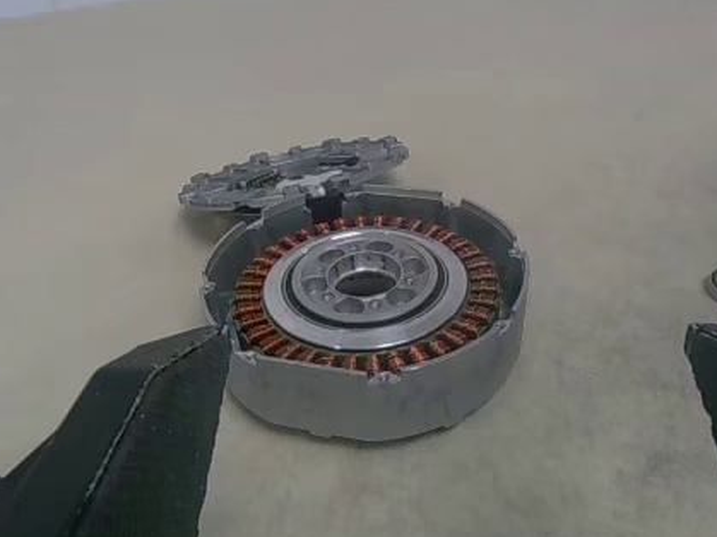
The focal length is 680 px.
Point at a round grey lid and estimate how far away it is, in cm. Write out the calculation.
Position in the image: (332, 166)
Endpoints: (180, 201), (405, 146)
Size in the image = √((405 - 180)² + (201 - 146)²) = 232 px
Real size ≈ 8.8 cm
Distance = focal length × real size / size in the image = 680 × 8.8 / 232 = 25.8 cm
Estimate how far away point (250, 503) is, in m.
0.160
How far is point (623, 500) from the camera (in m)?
0.159
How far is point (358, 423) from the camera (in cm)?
16.9
